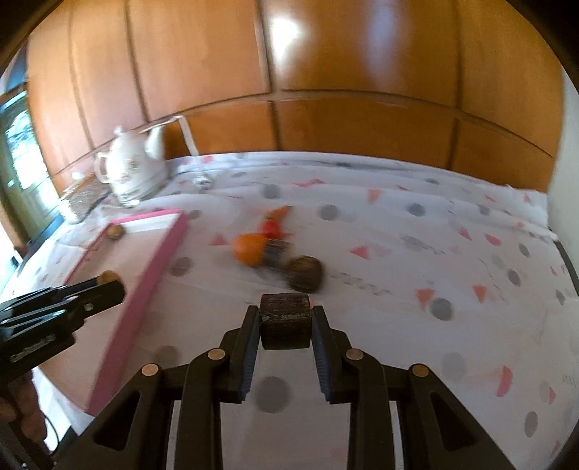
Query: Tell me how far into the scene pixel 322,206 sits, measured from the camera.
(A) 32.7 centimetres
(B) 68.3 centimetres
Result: A
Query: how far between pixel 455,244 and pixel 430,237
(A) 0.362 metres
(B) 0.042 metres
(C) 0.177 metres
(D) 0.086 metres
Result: B
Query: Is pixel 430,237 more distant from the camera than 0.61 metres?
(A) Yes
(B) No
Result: B
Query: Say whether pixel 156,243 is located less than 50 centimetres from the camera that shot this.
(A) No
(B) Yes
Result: B
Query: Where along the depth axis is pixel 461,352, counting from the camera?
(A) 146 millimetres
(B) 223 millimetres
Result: A
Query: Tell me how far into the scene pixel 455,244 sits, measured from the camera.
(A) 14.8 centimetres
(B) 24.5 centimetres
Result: B
